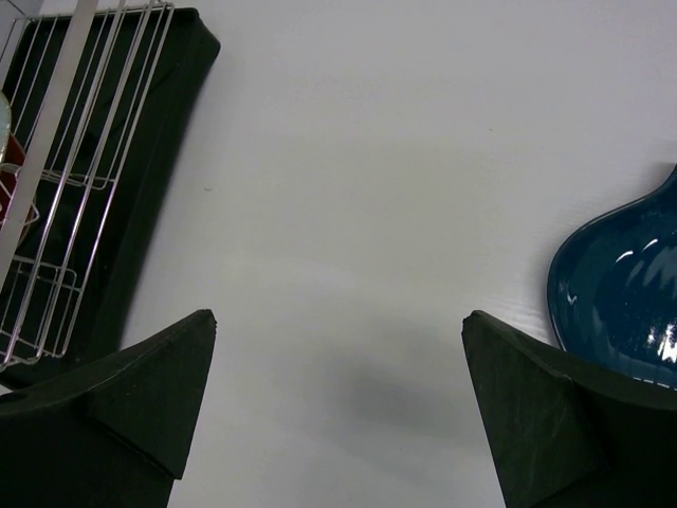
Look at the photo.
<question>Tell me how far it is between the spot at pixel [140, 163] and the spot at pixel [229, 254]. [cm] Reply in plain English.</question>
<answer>They're about 12.4 centimetres apart.</answer>
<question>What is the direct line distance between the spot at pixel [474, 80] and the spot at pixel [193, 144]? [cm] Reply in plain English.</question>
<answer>Close to 28.9 centimetres.</answer>
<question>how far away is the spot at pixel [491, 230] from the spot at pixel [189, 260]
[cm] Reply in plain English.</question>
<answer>Just about 28.2 centimetres.</answer>
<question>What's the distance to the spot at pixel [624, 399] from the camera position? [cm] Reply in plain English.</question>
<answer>About 6.9 centimetres.</answer>
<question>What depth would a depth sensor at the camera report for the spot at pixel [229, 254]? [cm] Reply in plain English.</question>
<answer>It's roughly 39.4 centimetres from the lens.</answer>
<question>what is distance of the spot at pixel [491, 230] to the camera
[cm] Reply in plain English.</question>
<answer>It's 31.0 centimetres away.</answer>
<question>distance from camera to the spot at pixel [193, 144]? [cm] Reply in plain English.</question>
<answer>44.3 centimetres.</answer>
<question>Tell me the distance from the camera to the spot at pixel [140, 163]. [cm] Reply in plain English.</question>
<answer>I'd say 39.8 centimetres.</answer>
